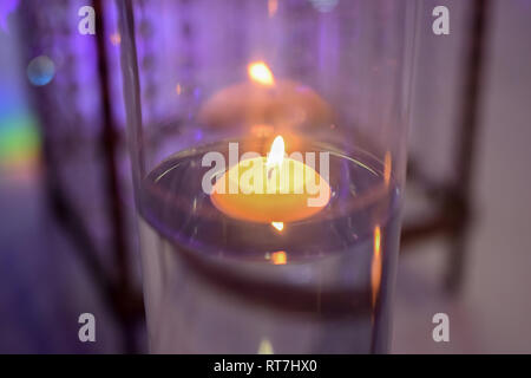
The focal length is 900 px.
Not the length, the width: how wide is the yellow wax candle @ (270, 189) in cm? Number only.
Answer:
4.5
